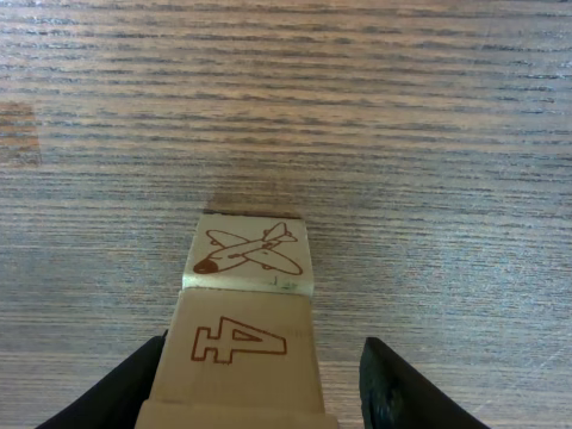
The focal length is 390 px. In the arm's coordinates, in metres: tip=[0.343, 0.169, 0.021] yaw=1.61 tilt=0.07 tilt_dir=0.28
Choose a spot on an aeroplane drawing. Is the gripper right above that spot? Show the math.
Aeroplane drawing: pixel (240, 250)
Where the gripper would land: (265, 274)
Offset right in the picture ≈ -0.006 m
Offset up in the picture ≈ 0.022 m
Picture right, in the arm's axes = (cos(yaw), sin(yaw)) = (cos(1.61), sin(1.61)) = (-0.039, 0.999)
Picture up, in the arm's axes = (-sin(yaw), cos(yaw)) = (-0.999, -0.039)
Move = offset right · picture right + offset up · picture up = -0.006 · (-0.039, 0.999) + 0.022 · (-0.999, -0.039) = (-0.022, -0.007) m
Target = tip + move = (0.343, 0.169) + (-0.022, -0.007) = (0.321, 0.162) m
Length of the move = √((-0.022)² + (-0.007)²) = 0.023 m
Lined up (within 0.02 m)? 0.023 ≥ 0.02, so no
